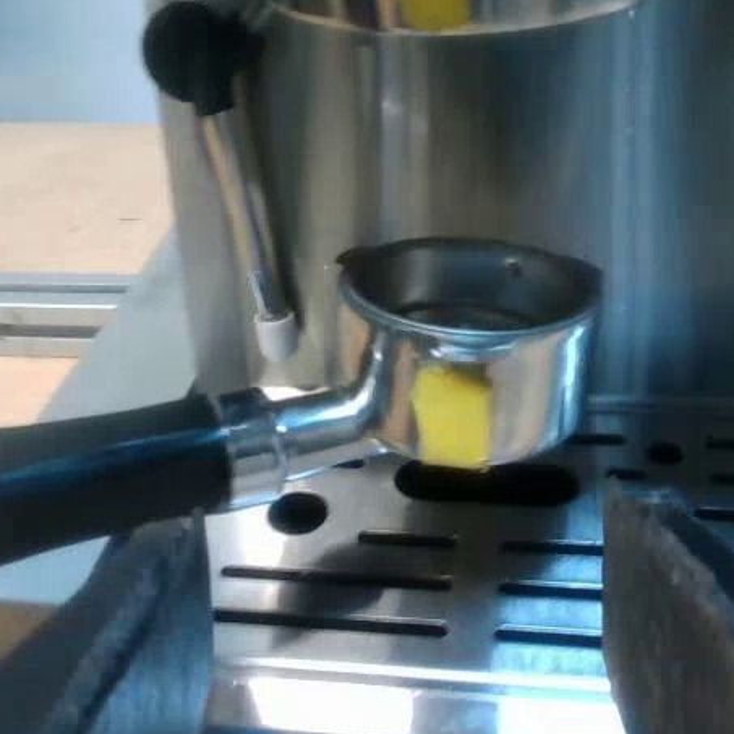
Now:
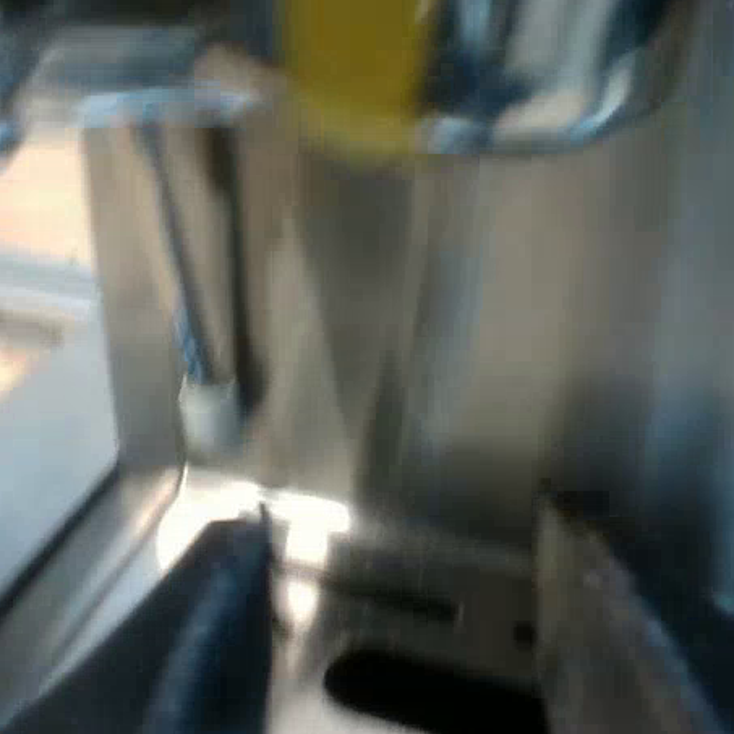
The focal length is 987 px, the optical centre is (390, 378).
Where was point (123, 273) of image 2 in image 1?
[200, 241]
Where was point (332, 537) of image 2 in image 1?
hidden
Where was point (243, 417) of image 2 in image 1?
[298, 331]
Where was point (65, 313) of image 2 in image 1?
[79, 306]
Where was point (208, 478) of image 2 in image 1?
[270, 384]
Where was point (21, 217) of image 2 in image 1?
out of view
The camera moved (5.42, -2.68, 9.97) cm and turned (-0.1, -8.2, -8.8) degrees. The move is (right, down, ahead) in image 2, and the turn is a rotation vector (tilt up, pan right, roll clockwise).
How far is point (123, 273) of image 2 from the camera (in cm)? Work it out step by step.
In image 1: (200, 241)
Lens distortion: small
With the camera's turn undone = (200, 241) rotated by (0.1, 8.2, 8.8) degrees = (366, 225)
Shift in x = 366 - 123 = 243 px
Pixels from centre = 366 - 390 = -24 px
Depth = (focal length × move right - pixels from centre × move ahead) / shift = (987 × 5.42 - (-24) × 9.97) / 243 = (5349.54 - (-239.28)) / 243 = 5588.82 / 243 = 23.0 cm
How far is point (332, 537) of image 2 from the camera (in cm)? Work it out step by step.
In image 1: hidden, so can't triangulate
Depth ≈ 23.4 cm
